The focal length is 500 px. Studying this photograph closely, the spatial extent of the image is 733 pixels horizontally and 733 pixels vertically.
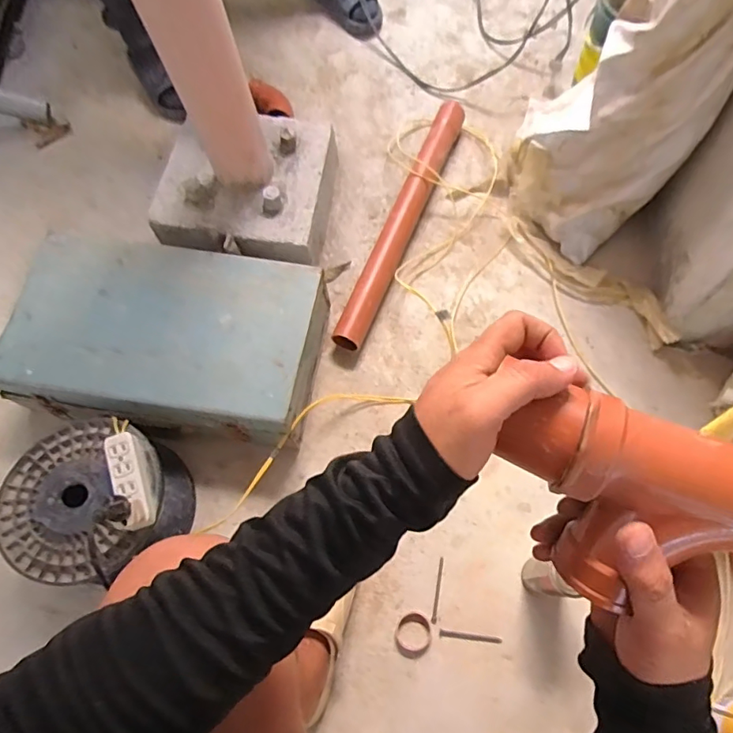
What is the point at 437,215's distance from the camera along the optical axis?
3.642ft

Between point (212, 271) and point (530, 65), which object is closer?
point (212, 271)

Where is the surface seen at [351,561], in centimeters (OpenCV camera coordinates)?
(-0.8, 10.8, 26.7)

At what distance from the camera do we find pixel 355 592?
780 mm

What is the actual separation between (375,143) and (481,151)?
237 mm

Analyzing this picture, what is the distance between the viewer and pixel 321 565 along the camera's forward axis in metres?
0.261

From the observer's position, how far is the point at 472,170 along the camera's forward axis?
116.6 centimetres

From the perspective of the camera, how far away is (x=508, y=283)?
103.4 centimetres

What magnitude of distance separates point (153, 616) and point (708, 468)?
301mm

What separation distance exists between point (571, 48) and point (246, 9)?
82.3cm

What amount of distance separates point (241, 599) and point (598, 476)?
0.198 meters

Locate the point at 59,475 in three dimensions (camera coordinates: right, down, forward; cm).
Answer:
(-45.2, 16.6, 76.8)

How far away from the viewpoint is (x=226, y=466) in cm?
89.7

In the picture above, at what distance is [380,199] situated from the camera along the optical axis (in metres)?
1.141

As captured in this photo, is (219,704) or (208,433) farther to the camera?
(208,433)

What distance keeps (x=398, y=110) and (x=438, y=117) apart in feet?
0.451

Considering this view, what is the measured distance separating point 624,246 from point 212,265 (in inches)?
32.25

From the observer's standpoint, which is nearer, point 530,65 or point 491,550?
point 491,550

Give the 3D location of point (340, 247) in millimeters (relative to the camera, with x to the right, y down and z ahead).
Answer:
(-48, -237, 1080)

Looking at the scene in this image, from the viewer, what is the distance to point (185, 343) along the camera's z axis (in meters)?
0.863

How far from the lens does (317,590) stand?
26.8 cm

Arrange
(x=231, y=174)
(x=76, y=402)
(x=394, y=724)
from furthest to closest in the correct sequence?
(x=231, y=174) → (x=76, y=402) → (x=394, y=724)

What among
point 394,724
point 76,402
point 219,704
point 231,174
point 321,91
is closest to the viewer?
point 219,704
